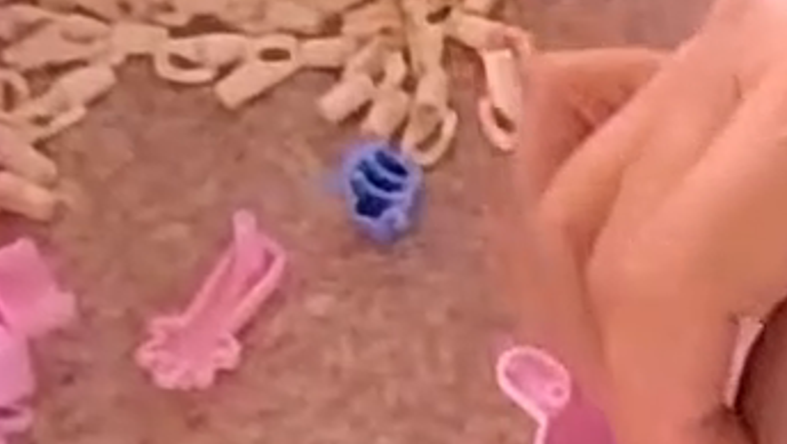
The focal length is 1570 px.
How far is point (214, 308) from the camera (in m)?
0.33
